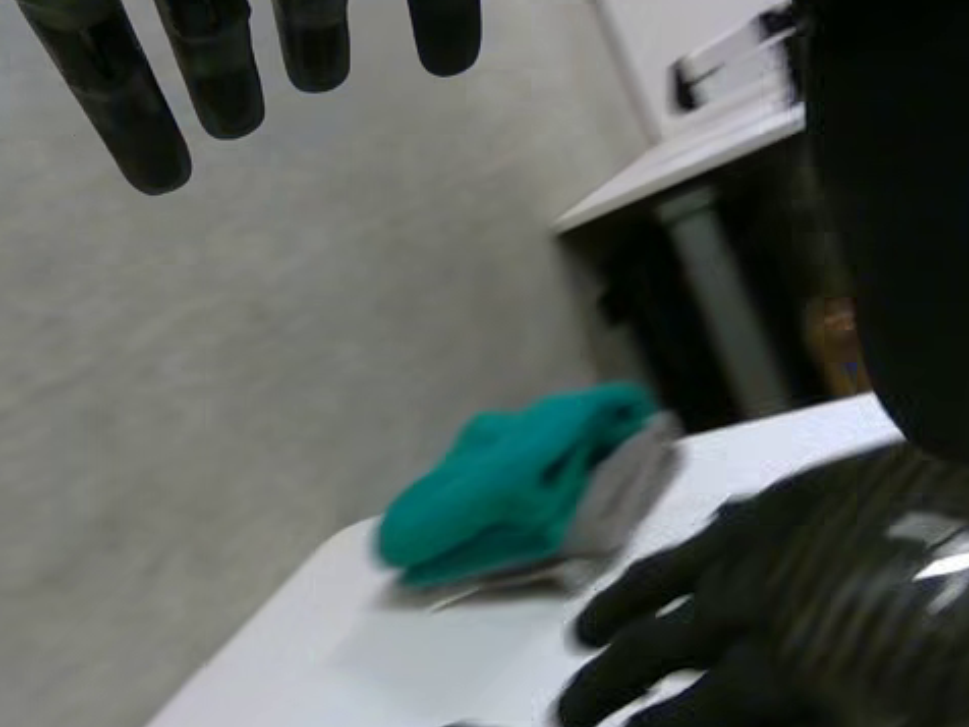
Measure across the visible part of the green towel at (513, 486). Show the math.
Physical size ≈ 22.0 cm
Edges: (419, 586), (610, 384)
Size in pixels = √((610 − 419)² + (586 − 384)²) = 278 px
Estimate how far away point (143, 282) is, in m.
0.838
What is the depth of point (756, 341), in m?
1.653
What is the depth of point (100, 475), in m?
0.741
